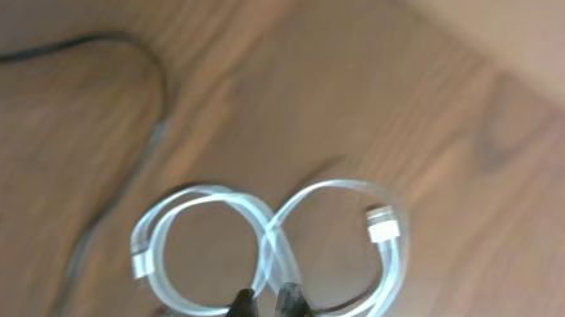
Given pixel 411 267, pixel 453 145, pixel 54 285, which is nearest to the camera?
pixel 54 285

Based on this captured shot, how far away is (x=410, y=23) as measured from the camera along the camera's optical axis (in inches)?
15.50

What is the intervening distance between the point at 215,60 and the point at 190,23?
39 mm

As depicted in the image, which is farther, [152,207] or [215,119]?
[215,119]

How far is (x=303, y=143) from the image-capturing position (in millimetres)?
350

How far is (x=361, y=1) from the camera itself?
1.277 ft

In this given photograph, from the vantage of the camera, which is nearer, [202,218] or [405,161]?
[202,218]

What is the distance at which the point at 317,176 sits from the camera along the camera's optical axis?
34.6 cm

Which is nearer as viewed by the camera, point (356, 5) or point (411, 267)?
point (411, 267)

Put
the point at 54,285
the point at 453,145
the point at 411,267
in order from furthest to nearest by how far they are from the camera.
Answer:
the point at 453,145, the point at 411,267, the point at 54,285

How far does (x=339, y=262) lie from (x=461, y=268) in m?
0.11

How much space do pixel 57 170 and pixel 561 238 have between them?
0.43m

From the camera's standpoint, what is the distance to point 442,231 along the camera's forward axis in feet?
1.17

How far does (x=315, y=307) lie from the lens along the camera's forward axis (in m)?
0.32

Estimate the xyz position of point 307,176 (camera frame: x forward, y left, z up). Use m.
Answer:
(0.345, -0.020, -0.015)

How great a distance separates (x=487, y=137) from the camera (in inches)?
15.08

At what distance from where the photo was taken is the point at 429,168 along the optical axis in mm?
366

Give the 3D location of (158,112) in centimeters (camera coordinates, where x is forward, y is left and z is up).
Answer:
(33.3, 10.0, 3.7)

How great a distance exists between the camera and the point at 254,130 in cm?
34.5

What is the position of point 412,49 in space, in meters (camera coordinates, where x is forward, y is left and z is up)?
(0.388, -0.118, 0.098)

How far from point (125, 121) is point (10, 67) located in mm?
99

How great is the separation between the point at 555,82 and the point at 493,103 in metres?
0.05

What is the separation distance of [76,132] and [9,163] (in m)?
0.05
